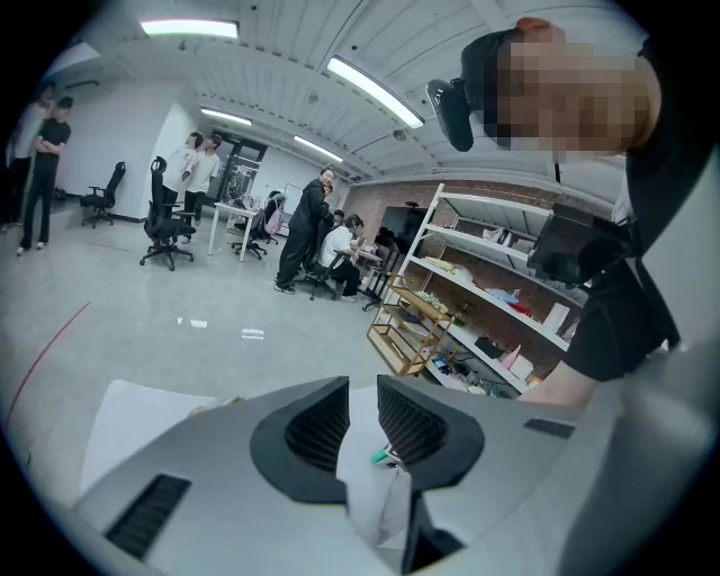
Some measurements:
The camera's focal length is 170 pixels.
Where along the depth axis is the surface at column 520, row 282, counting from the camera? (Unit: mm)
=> It's 1468mm away.
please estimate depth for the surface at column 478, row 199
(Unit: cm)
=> The camera is 138.8cm from the surface at column 478, row 199.
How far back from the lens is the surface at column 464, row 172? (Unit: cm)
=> Somewhere near 204.0cm.
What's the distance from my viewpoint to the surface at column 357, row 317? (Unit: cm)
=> Looks like 226.7cm.
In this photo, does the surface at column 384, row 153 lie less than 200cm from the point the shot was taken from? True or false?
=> false
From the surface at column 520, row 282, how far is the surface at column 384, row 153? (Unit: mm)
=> It comes to 3558mm.
